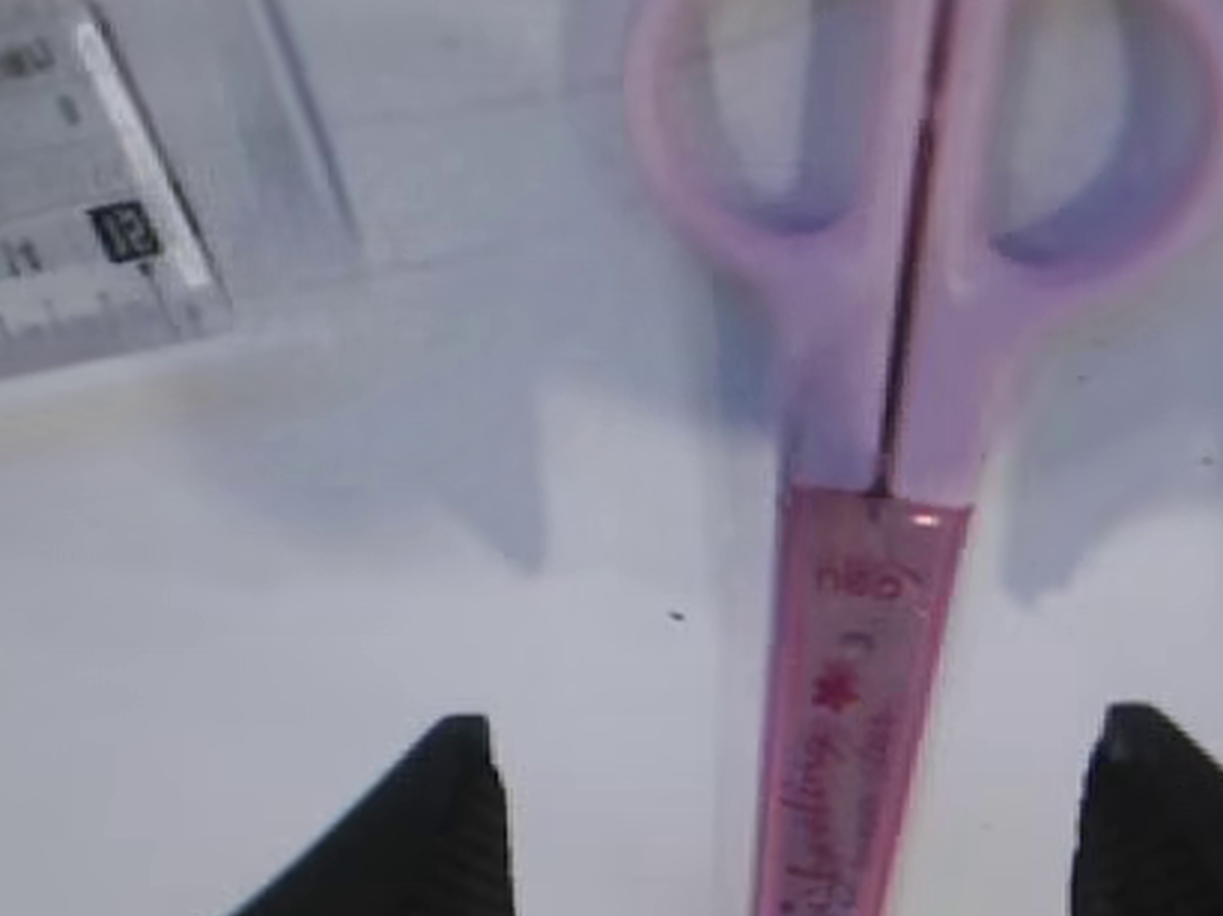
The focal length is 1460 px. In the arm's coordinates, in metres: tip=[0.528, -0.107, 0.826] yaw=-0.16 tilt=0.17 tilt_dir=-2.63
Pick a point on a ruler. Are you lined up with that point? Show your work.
Ruler: at (1, 204)
Spot straight below the gripper: (811, 577)
Offset right in the image ≈ -0.070 m
Offset up in the image ≈ 0.036 m
Image right, in the arm's axes = (cos(yaw), sin(yaw)) = (cos(-0.16), sin(-0.16)) = (0.987, -0.159)
Image up, in the arm's axes = (-sin(yaw), cos(yaw)) = (0.159, 0.987)
Move = offset right * image right + offset up * image up = -0.070 * (0.987, -0.159) + 0.036 * (0.159, 0.987) = (-0.063, 0.047) m
New position = tip + move = (0.528, -0.107) + (-0.063, 0.047) = (0.465, -0.060) m
Distance to move = sqrt((-0.063)^2 + 0.047^2) = 0.079 m
Lined up (within 0.02 m)? 0.079 >= 0.02, so no
